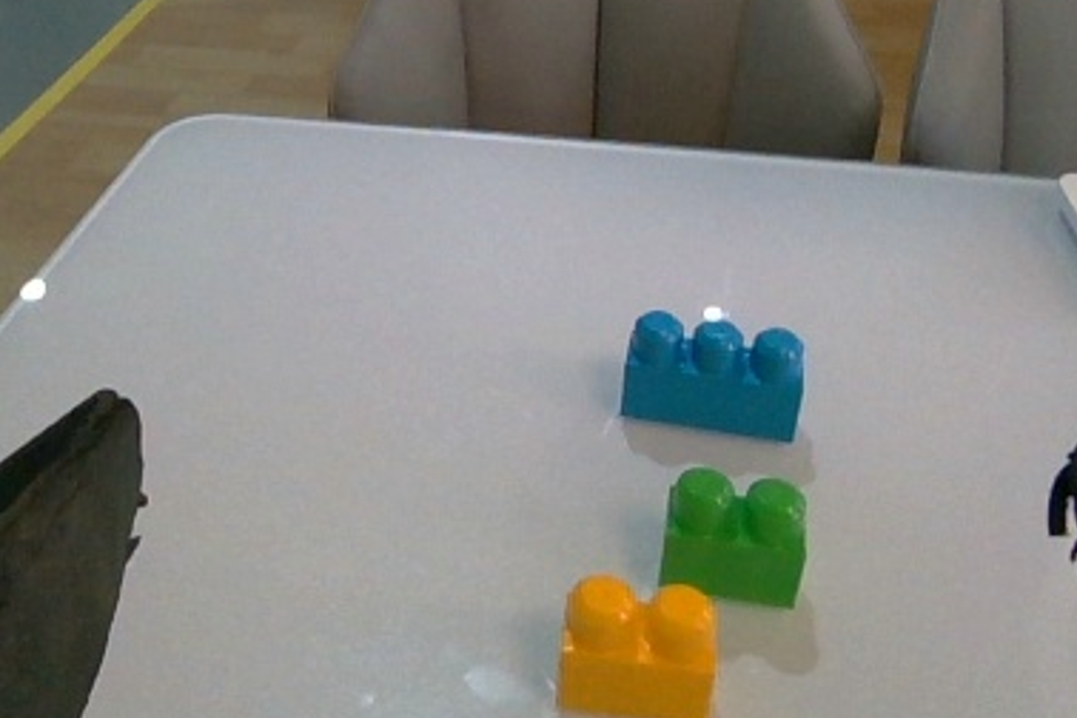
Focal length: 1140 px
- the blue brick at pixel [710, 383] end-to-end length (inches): 4
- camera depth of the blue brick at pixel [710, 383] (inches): 24
